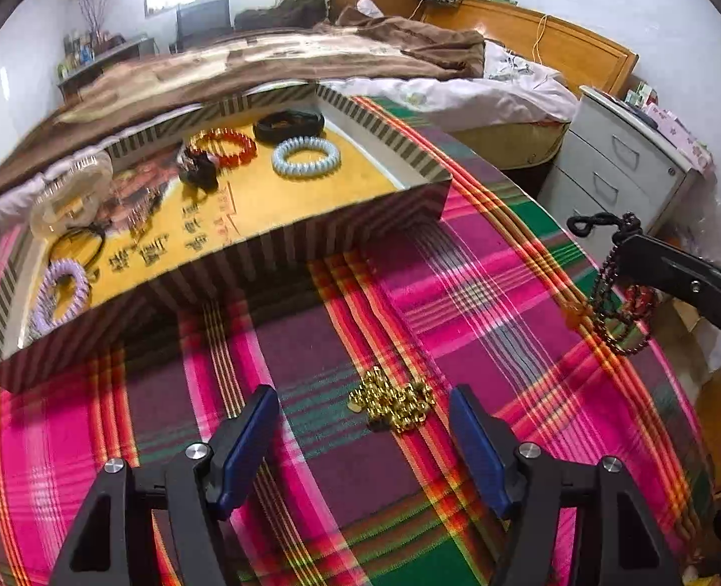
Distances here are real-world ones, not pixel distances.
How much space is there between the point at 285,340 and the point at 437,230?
116mm

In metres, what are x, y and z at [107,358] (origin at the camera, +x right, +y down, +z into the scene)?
(-0.138, 0.033, 0.122)

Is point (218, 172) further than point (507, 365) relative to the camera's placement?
Yes

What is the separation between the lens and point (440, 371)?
133 mm

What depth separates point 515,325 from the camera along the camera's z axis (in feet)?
0.49

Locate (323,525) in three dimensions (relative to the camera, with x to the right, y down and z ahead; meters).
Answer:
(-0.014, 0.088, 0.091)

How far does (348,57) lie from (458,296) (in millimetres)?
950

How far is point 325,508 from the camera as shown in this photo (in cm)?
9.6

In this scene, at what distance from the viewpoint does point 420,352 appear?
0.454 ft

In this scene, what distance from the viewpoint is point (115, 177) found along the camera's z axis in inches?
8.67

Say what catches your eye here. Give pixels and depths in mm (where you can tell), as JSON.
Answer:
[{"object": "plaid cloth", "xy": [394, 308], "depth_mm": 152}, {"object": "plaid tabletop", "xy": [469, 277], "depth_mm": 168}, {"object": "wooden headboard", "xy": [547, 39]}, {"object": "gold beads", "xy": [392, 402], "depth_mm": 121}, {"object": "grey drawer cabinet", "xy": [619, 168]}]

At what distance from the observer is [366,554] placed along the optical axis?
0.278 ft

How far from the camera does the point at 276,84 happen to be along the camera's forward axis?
0.51 meters

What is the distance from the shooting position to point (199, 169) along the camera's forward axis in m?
0.19

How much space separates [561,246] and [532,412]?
0.447ft

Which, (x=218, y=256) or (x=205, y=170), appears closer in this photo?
(x=218, y=256)

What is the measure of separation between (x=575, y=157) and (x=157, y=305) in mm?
1060

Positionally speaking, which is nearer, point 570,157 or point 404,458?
point 404,458
